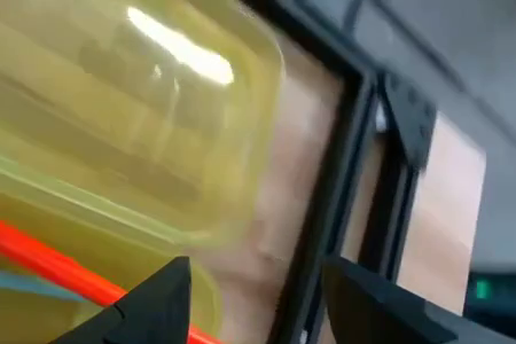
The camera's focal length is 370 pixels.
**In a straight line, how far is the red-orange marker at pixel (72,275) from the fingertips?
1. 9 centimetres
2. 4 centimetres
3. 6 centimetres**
1. 9 centimetres

